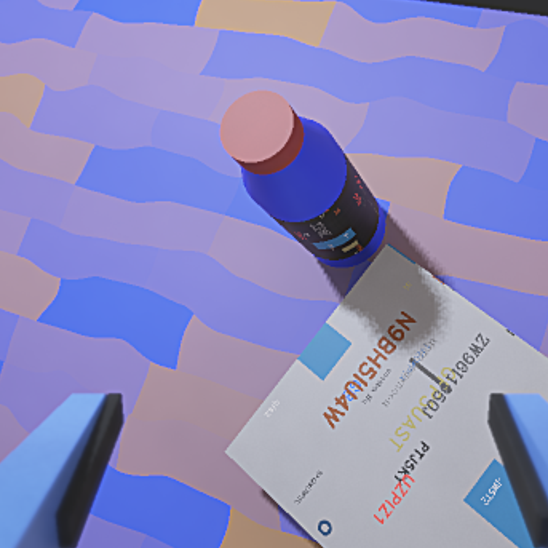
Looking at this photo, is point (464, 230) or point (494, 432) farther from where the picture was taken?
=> point (464, 230)
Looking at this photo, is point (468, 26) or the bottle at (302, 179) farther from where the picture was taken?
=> point (468, 26)
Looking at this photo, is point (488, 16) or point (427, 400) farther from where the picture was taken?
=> point (488, 16)
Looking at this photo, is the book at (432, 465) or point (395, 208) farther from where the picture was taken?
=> point (395, 208)
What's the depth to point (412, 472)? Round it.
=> about 36 cm
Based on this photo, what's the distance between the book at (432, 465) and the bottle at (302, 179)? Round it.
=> about 13 cm
